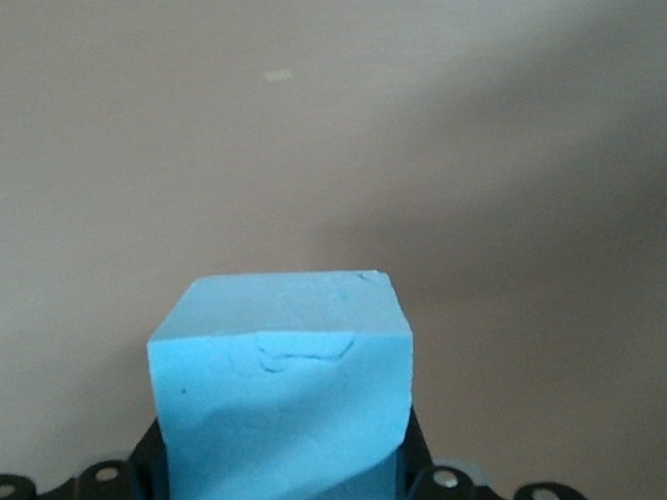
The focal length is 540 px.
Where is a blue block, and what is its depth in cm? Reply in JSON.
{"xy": [280, 370], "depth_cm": 12.1}
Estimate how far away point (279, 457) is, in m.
0.125
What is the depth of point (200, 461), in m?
0.124
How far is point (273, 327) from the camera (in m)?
0.122
